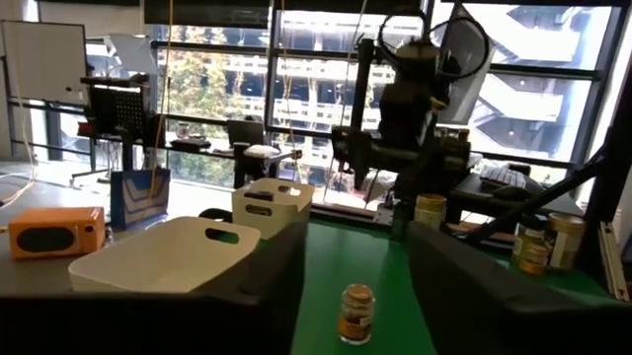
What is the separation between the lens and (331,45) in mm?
3065

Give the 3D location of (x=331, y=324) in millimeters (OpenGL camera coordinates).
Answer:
(16, -182, -403)

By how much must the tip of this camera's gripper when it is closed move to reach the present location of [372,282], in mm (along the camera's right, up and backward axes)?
(77, -146, -408)

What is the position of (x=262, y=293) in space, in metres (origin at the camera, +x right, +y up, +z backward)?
(-0.011, -0.021, -0.061)

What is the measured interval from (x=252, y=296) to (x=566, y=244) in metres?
0.729

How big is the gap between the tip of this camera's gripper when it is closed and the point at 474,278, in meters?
0.049

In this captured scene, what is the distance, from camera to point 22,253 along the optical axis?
2039 mm

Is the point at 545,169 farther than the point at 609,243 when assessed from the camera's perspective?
Yes

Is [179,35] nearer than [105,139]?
No

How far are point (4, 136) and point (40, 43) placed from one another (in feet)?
4.317

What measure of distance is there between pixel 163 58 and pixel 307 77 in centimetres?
165.8

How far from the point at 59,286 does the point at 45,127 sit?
2.671 m

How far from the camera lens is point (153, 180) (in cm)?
278.4

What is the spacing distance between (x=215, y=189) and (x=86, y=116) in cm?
130.3

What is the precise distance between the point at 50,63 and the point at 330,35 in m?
2.682

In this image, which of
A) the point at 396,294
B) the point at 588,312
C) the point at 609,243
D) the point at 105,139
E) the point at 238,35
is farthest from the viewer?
the point at 238,35

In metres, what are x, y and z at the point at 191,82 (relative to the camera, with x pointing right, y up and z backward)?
(-1.387, 1.072, -3.453)

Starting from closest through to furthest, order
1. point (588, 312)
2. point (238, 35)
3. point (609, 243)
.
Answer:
1. point (588, 312)
2. point (609, 243)
3. point (238, 35)

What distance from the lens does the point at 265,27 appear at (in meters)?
3.183

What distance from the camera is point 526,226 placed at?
0.624m

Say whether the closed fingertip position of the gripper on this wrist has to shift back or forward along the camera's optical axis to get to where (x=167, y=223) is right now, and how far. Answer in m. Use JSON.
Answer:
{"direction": "forward", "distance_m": 0.350}

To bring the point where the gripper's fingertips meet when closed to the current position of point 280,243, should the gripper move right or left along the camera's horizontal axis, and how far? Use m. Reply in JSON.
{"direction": "left", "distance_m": 0.020}

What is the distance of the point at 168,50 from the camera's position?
342.2cm

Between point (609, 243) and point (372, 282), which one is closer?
point (372, 282)

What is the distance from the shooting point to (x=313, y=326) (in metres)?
0.397

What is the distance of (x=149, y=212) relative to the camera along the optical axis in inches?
110.51

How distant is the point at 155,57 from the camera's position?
345.6 centimetres
